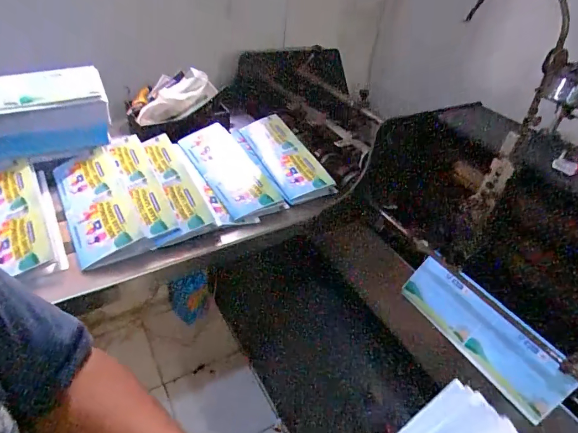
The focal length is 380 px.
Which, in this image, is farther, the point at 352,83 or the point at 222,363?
the point at 352,83

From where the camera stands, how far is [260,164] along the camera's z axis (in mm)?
889

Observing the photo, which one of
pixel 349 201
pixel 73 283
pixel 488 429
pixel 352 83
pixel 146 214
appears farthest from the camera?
pixel 352 83

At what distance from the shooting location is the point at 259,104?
134.1cm

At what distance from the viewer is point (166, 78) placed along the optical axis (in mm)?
1027

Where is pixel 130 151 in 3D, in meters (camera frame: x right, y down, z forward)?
(-0.341, -0.141, 0.823)

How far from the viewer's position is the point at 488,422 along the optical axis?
0.714 feet

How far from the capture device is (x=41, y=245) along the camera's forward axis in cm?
62.2

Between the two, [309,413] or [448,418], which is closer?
[448,418]

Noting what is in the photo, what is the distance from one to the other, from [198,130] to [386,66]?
1.547 ft

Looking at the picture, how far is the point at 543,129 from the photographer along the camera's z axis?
79.9cm

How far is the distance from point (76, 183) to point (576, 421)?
97.6cm

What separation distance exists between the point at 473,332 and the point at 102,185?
0.763m

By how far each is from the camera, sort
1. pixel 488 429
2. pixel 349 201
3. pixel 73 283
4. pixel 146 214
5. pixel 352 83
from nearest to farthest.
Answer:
pixel 488 429
pixel 73 283
pixel 146 214
pixel 349 201
pixel 352 83

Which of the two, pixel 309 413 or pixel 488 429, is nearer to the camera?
pixel 488 429

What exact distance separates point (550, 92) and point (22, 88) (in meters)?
1.103

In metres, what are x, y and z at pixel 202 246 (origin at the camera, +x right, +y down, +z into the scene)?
(-0.157, 0.053, 0.696)

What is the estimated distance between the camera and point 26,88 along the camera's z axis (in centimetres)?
85.2

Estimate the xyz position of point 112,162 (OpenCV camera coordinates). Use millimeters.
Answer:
(-376, -115, 814)

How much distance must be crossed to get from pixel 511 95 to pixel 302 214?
0.760 metres

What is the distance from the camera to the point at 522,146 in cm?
60.2

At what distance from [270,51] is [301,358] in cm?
80.4

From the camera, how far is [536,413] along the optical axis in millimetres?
647
